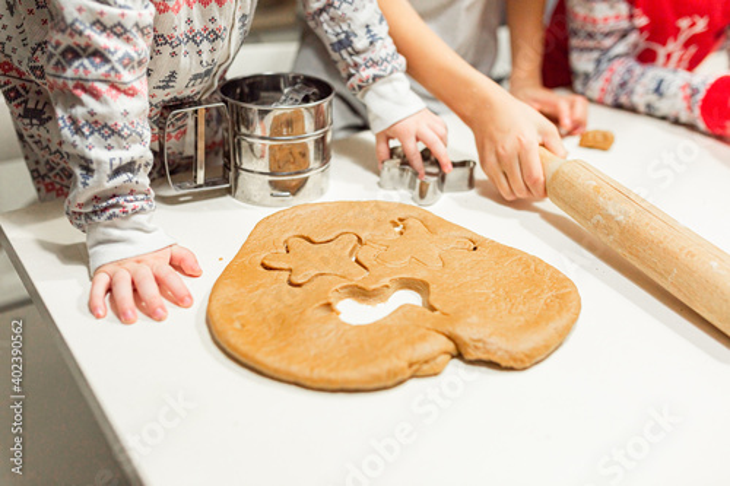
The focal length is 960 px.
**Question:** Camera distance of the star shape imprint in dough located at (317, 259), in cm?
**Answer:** 78 centimeters

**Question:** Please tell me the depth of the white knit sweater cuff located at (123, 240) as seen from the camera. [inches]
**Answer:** 30 inches

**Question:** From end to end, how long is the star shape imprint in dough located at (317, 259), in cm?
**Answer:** 9 centimeters

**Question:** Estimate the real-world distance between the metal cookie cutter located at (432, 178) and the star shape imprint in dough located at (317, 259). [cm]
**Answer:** 17 centimeters

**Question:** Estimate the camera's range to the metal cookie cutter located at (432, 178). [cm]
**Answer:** 90 centimeters

